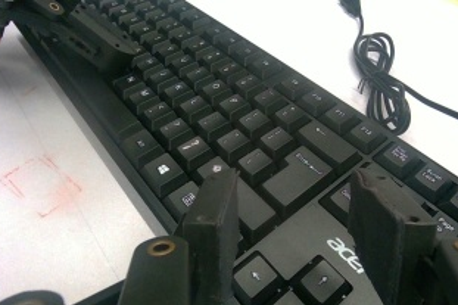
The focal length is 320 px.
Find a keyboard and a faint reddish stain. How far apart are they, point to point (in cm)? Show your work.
Keyboard: pixel (206, 109), depth ≈ 18.9 cm
Faint reddish stain: pixel (46, 189), depth ≈ 17.6 cm
Difference across the image ≈ 9.8 cm
Depth difference = 18.9 - 17.6 = 1.3 cm
Distance = √(difference across the image² + depth difference²) = √(9.8² + 1.3²) = 9.9 cm
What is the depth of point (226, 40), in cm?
23.2
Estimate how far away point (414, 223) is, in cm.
7.1
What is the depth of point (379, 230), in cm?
8.1
